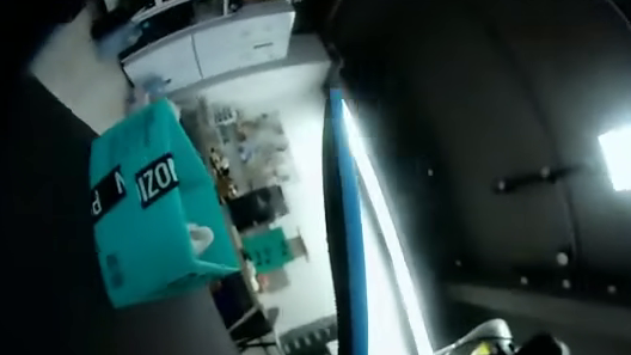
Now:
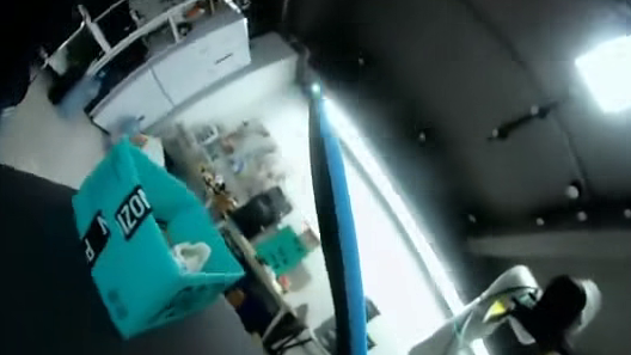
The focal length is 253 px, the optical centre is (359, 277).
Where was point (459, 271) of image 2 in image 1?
[433, 313]
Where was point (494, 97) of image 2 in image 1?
[509, 152]
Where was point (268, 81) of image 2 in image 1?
[296, 80]
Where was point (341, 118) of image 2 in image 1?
[357, 136]
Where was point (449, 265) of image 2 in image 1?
[425, 303]
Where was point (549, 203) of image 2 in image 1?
[537, 265]
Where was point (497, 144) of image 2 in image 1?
[501, 196]
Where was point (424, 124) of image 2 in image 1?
[435, 162]
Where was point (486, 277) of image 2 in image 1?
[458, 326]
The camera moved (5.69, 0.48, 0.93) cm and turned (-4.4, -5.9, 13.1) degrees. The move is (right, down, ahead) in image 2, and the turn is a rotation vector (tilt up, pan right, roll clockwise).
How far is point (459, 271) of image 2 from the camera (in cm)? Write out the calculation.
Match in image 1: (433, 313)
Lens distortion: small
With the camera's turn undone = (433, 313) rotated by (4.4, 5.9, -13.1) degrees = (466, 273)
Disparity in x = 466 - 459 = 7 px, too small to triangulate
Depth ~ 346.1 cm
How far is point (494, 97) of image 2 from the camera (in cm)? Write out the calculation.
Match in image 1: (509, 152)
Lens distortion: too large to triangulate
Depth ~ 160.3 cm
